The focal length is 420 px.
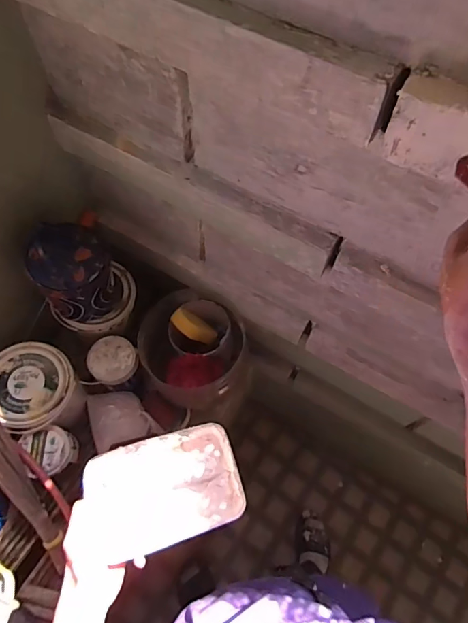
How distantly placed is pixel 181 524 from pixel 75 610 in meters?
0.128

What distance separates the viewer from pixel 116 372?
0.953m

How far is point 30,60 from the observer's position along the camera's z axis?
0.717 meters

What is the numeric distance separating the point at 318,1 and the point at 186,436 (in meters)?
0.495

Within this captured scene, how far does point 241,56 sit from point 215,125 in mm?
175

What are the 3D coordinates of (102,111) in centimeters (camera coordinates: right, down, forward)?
(-22.3, -34.2, 74.1)

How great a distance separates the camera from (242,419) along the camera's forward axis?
58.99 inches

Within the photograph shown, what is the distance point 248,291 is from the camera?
3.072 feet

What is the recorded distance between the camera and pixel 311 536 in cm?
136.3

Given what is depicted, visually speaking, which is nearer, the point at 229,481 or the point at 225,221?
the point at 229,481

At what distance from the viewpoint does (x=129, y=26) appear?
517 millimetres

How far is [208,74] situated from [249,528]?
4.495 ft

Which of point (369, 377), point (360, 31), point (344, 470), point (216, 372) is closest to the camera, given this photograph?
point (360, 31)

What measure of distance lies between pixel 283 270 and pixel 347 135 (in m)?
0.376

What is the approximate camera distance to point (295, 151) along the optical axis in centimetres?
57.7

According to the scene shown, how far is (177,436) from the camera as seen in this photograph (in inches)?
20.58

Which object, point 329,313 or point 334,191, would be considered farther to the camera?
point 329,313

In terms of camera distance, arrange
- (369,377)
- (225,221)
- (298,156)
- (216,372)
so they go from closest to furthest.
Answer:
(298,156)
(225,221)
(369,377)
(216,372)

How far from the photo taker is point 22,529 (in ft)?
3.064

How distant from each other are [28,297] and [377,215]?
0.740 m

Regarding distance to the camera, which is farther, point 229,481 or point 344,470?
point 344,470

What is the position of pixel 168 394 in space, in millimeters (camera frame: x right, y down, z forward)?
(-141, 182, 934)

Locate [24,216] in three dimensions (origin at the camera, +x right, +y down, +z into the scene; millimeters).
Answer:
(-409, -185, 855)
